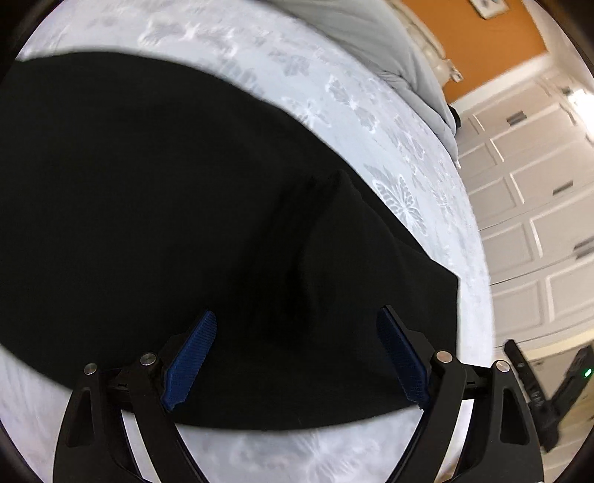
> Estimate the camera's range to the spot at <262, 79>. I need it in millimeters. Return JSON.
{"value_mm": 219}
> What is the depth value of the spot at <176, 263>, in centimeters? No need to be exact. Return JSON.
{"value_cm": 11}
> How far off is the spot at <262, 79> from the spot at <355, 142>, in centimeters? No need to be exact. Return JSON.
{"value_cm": 15}
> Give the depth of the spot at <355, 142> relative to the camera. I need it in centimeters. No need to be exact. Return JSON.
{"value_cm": 29}
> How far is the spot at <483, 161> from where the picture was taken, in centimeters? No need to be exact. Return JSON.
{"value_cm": 133}
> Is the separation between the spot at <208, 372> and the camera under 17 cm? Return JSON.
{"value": true}
